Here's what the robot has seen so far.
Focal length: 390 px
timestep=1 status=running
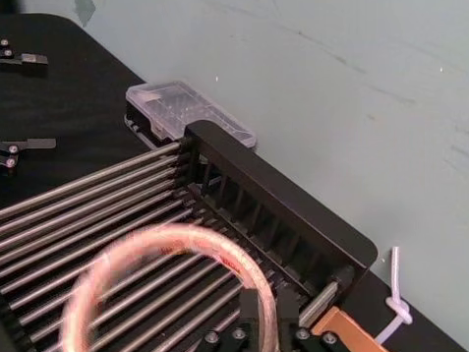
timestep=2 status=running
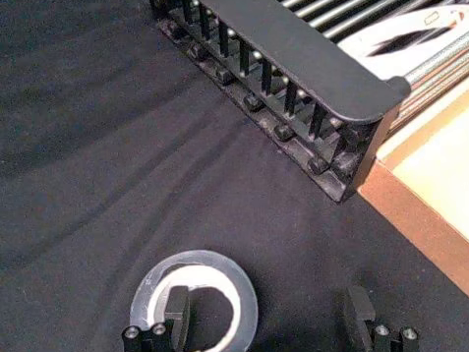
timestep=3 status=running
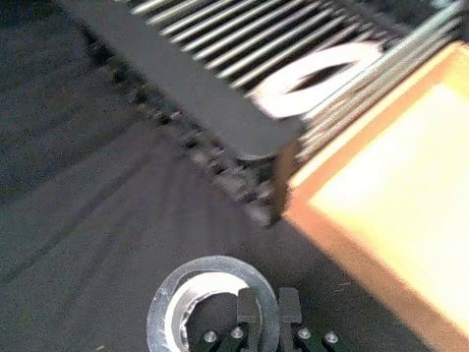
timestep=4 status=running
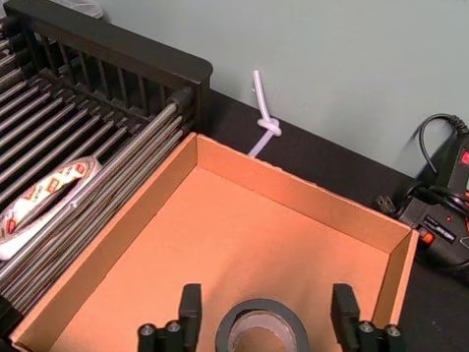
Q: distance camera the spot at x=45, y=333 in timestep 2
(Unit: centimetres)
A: Roughly 20.0 centimeters.
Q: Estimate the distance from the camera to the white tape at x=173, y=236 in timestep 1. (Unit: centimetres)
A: 19.4 centimeters, roughly.
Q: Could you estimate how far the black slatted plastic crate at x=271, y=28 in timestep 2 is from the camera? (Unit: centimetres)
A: About 18.7 centimeters.
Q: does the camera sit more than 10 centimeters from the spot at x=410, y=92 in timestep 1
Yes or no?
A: Yes.
